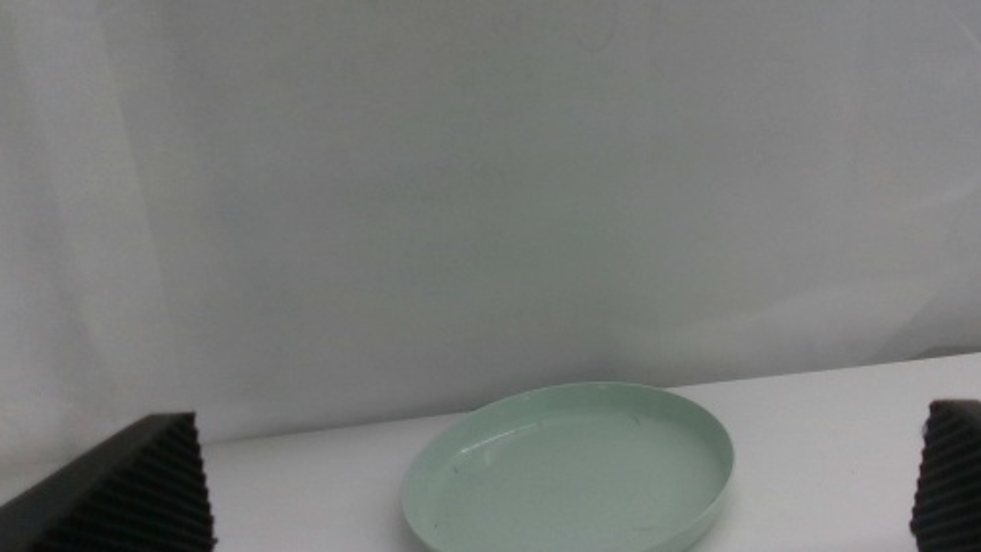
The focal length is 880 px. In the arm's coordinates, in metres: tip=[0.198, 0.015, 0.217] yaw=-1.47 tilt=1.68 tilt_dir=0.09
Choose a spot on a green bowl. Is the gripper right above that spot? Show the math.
Green bowl: pixel (572, 482)
Where the gripper would land: below the picture
Error right in the picture ≈ -0.012 m
Error up in the picture ≈ 0.353 m
Picture right, in the arm's axes = (cos(yaw), sin(yaw)) = (cos(-1.47), sin(-1.47)) = (0.101, -0.995)
Picture up, in the arm's axes = (-sin(yaw), cos(yaw)) = (0.995, 0.101)
Move = error right · picture right + error up · picture up = -0.012 · (0.101, -0.995) + 0.353 · (0.995, 0.101) = (0.350, 0.048) m
Goal = tip + move = (0.198, 0.015) + (0.350, 0.048) = (0.548, 0.063) m
Length of the move = √(0.350² + 0.048²) = 0.353 m
Lined up (within 0.02 m)? 0.353 ≥ 0.02, so no
